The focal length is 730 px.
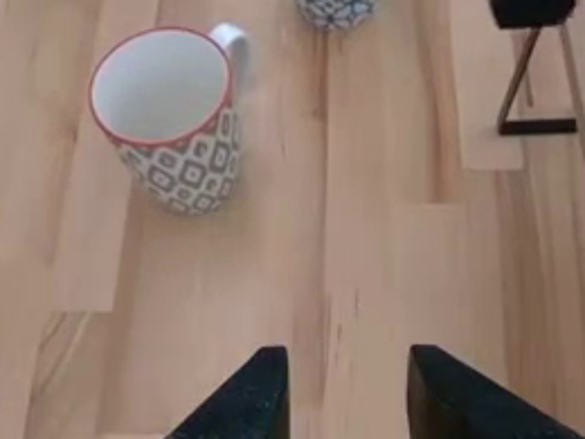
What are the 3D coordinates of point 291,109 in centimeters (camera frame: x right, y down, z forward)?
(-0.1, -8.1, 54.2)

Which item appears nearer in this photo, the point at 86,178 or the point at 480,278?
the point at 480,278

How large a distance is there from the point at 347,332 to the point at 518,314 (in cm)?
10.8

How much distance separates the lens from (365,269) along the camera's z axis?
480mm

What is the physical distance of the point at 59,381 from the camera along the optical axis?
45.8cm

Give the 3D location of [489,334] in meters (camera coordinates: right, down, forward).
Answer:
(0.123, 0.072, 0.454)

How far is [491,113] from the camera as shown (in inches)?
20.77

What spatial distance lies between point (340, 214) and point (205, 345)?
0.13m

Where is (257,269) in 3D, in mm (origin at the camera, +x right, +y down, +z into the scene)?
(-23, 33, 485)

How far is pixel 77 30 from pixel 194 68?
0.19m

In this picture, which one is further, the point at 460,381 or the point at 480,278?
the point at 480,278

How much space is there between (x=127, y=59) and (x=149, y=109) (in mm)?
33

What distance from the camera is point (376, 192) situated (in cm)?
50.5

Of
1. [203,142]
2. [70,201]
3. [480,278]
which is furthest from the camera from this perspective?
[70,201]

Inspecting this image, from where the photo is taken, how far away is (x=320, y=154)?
52.2 cm

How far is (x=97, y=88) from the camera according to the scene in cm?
43.4

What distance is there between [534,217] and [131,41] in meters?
0.28

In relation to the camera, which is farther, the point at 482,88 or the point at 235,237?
the point at 482,88

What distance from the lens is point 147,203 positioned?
1.681 ft

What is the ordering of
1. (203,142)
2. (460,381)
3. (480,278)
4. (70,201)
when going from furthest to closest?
(70,201)
(480,278)
(203,142)
(460,381)

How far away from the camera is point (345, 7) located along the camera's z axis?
0.54m

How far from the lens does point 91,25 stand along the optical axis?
1.939ft

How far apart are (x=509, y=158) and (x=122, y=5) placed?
1.085 ft
